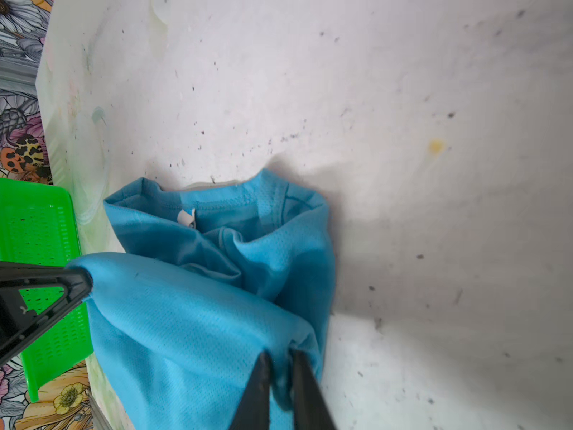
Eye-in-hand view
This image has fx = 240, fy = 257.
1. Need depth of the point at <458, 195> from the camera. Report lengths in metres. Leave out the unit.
0.080
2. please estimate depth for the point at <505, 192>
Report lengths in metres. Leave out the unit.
0.073
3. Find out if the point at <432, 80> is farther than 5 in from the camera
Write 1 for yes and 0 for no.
0
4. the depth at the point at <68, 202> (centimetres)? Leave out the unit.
43.0
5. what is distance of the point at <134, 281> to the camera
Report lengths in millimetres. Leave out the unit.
135
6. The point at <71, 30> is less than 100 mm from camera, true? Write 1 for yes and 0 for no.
0
